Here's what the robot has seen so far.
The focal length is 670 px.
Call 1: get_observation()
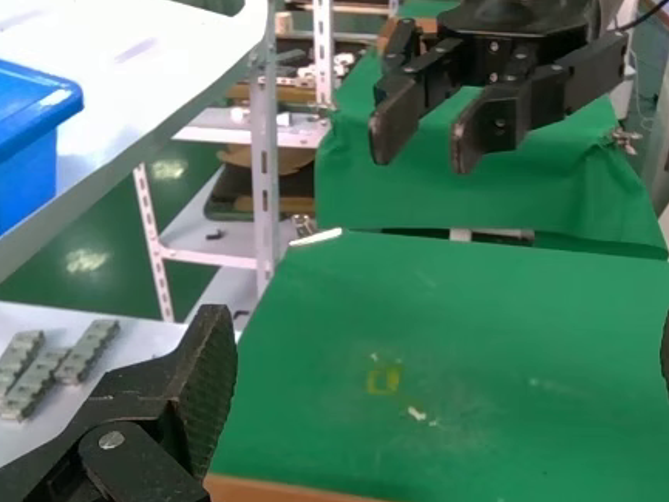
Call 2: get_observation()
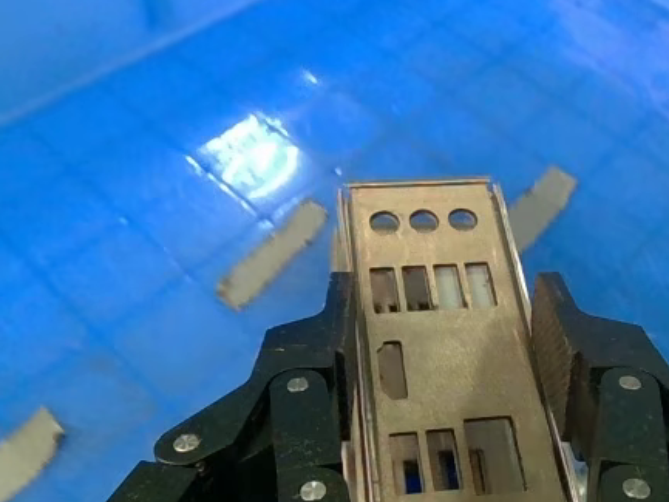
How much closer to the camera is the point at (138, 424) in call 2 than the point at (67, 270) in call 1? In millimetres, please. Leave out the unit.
2184
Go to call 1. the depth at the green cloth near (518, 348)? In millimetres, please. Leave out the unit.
700
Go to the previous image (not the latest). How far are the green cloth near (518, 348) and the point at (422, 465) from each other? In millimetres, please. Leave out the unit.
195
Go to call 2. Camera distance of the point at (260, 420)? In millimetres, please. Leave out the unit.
117
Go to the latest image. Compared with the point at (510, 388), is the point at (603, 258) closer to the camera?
no
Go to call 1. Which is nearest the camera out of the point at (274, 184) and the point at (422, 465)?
point at (422, 465)
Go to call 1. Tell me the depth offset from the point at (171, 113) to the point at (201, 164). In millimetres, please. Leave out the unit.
2562
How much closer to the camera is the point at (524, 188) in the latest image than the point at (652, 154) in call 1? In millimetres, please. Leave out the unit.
1690
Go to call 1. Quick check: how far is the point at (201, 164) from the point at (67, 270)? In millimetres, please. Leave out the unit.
907
